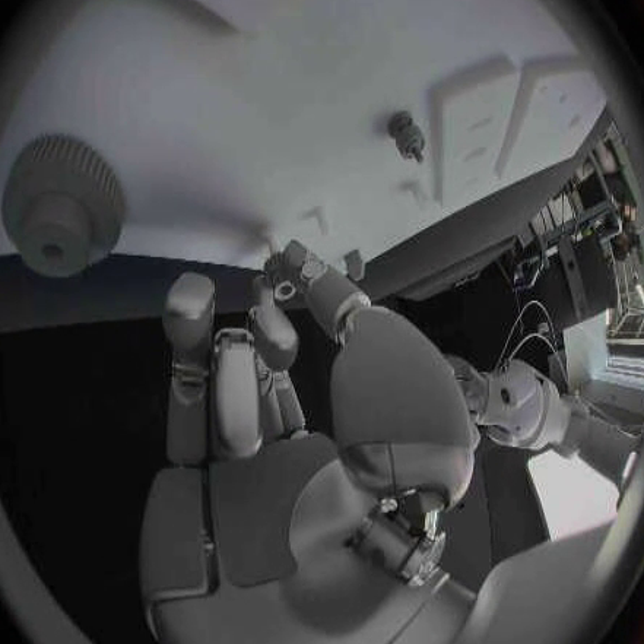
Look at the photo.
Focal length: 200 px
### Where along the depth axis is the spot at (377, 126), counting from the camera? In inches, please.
Around 3.1 inches.

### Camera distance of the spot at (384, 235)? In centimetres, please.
Maybe 20.6 centimetres.

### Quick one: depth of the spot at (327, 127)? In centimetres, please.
I'd estimate 7.4 centimetres.

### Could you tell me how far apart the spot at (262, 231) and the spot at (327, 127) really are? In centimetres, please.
They're about 7.4 centimetres apart.

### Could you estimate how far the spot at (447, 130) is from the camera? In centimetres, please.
That's 7.8 centimetres.

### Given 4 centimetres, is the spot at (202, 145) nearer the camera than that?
No

